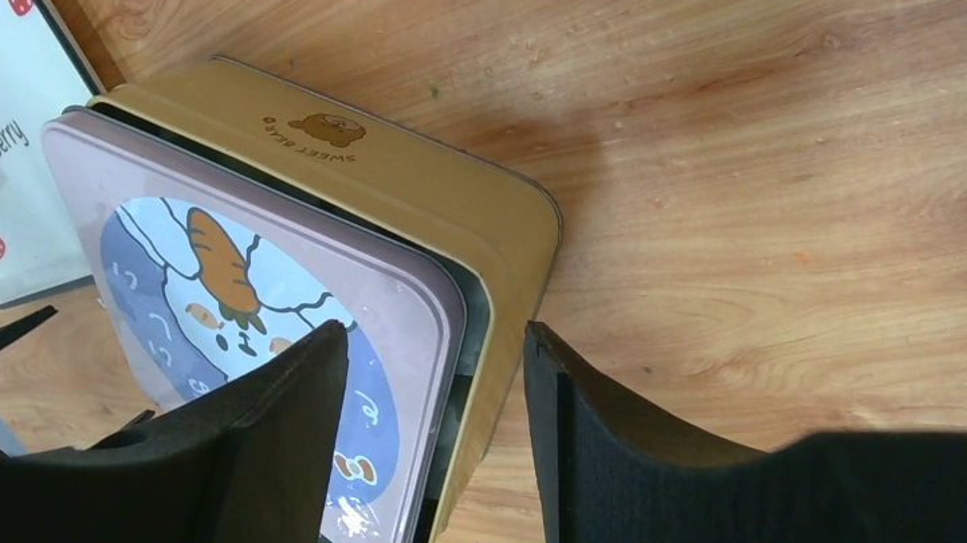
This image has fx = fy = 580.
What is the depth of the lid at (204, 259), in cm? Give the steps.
Real size ≈ 18.8 cm
Endpoints: (44, 133), (434, 442)
Size in pixels = √((434 - 44)² + (442 - 133)²) = 498 px
Distance = focal length × real size / size in pixels = 580 × 18.8 / 498 = 21.9 cm
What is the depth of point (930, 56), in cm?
14.2
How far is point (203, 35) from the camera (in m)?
0.25
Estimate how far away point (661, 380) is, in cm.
22.8
